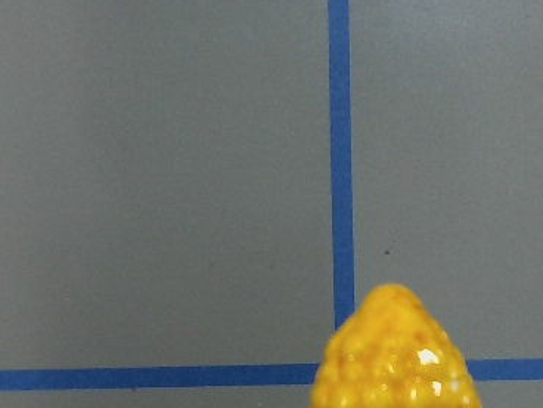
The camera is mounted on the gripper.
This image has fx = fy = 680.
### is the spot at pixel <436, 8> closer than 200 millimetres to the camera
No.

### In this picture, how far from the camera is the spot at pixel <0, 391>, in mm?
339 millimetres.

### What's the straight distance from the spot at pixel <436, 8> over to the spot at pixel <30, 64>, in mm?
197 millimetres.

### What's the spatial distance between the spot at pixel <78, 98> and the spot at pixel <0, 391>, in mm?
147 millimetres.

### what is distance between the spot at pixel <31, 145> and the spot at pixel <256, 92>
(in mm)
112 millimetres.

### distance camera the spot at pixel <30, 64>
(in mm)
342 millimetres.

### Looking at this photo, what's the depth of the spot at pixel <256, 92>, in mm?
330 millimetres.

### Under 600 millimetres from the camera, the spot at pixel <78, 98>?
Yes.

